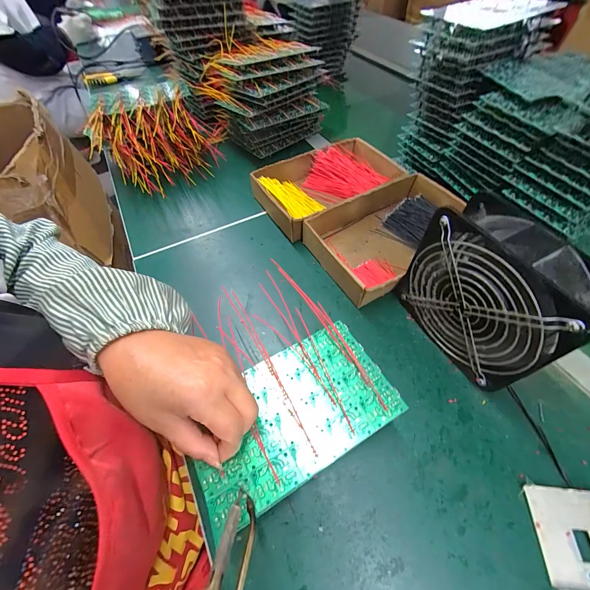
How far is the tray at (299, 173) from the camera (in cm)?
48.6
